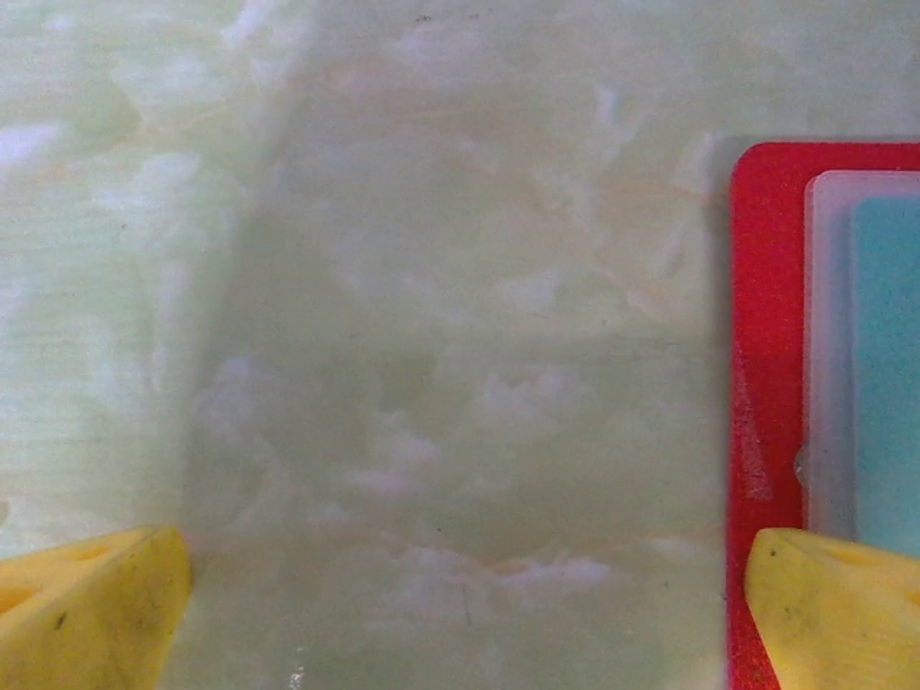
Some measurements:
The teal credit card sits 0.085 meters from the gripper's fingertips.
